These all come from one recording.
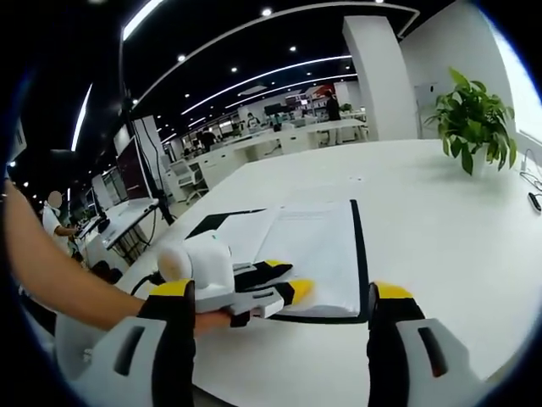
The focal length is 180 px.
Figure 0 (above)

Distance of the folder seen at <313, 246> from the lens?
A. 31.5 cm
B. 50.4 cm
A. 31.5 cm
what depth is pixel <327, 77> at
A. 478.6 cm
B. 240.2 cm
A. 478.6 cm
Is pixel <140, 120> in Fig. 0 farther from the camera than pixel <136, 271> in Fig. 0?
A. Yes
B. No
A. Yes
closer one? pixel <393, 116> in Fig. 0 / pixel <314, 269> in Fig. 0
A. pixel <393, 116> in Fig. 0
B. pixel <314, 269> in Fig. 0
B. pixel <314, 269> in Fig. 0
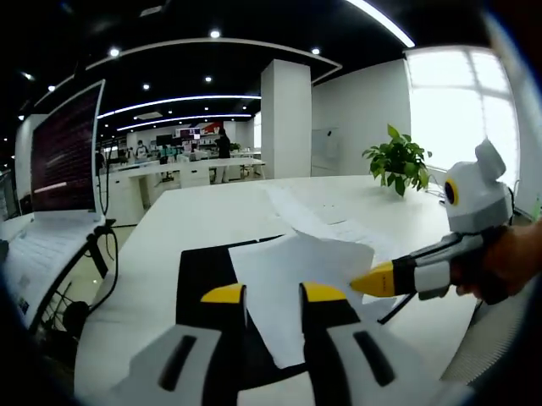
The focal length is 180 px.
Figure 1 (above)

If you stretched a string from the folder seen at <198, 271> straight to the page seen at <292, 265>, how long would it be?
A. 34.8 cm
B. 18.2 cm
B. 18.2 cm
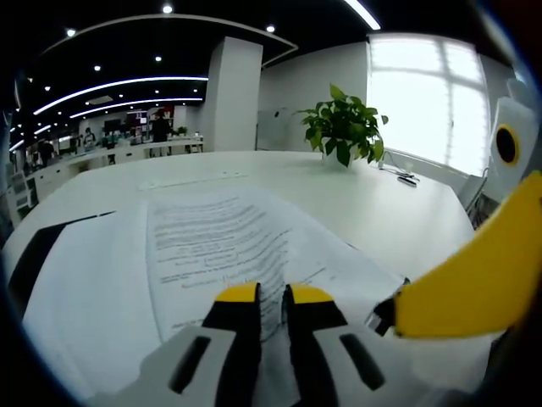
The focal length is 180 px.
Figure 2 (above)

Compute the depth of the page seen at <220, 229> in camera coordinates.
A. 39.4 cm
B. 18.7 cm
B. 18.7 cm
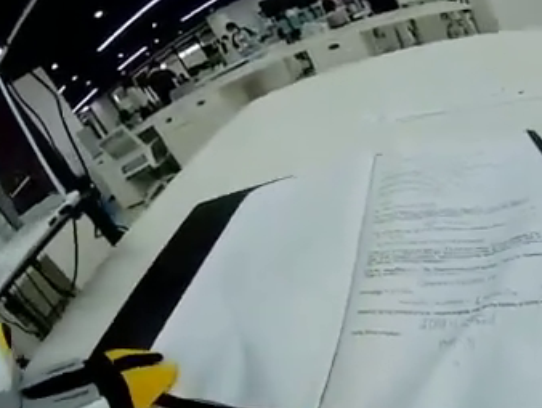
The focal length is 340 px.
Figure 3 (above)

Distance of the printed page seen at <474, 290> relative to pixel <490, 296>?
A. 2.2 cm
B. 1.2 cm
B. 1.2 cm
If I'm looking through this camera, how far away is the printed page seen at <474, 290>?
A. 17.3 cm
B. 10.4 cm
A. 17.3 cm
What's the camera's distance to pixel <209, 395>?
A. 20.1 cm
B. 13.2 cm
A. 20.1 cm
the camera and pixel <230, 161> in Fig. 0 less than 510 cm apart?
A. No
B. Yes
B. Yes
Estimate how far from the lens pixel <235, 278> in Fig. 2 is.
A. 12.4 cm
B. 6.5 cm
A. 12.4 cm
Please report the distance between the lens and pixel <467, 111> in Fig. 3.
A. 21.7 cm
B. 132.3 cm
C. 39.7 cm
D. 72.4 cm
C. 39.7 cm
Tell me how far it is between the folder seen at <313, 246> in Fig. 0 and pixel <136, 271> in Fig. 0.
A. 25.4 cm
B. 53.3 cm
B. 53.3 cm
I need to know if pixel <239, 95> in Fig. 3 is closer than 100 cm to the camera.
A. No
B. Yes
A. No
